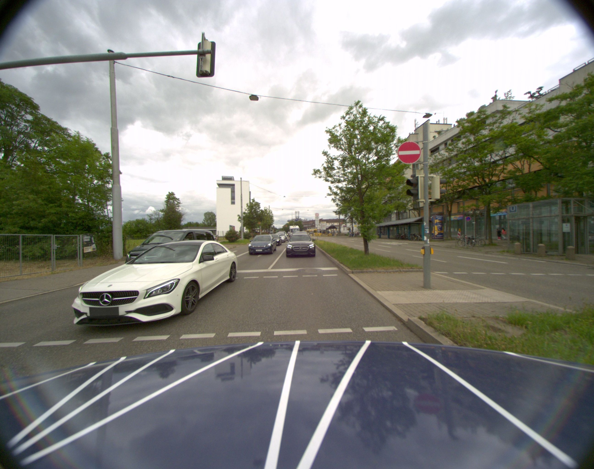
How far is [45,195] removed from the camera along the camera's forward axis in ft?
36.6

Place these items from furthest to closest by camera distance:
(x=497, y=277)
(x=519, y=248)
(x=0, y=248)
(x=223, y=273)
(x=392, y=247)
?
1. (x=392, y=247)
2. (x=519, y=248)
3. (x=0, y=248)
4. (x=497, y=277)
5. (x=223, y=273)

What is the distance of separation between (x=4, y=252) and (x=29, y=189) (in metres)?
3.09

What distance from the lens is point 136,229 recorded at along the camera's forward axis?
170 feet

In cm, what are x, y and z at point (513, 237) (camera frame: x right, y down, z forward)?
(1581, 2, 1533)

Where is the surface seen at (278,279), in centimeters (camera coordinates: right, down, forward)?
(-72, 155, 753)

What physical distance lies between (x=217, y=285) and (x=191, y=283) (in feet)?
4.25

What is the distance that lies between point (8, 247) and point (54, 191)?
10.6 feet

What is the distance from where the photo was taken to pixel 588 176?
42.1 ft

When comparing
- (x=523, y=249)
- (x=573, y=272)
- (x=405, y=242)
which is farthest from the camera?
(x=405, y=242)

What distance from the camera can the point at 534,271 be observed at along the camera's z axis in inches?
351

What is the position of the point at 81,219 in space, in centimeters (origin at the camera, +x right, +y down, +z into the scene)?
(-1145, -91, 1100)

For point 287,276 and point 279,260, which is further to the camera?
point 279,260

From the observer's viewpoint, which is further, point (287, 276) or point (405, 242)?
point (405, 242)

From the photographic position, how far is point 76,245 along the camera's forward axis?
10.7m

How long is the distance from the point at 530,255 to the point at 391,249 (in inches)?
352

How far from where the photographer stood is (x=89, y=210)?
1122cm

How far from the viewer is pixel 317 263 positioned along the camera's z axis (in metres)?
11.0

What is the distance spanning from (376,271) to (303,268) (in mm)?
3224

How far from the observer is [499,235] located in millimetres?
27912

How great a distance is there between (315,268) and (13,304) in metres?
9.10

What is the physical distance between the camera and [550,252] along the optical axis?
14912 millimetres

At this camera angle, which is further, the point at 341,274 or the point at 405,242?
the point at 405,242
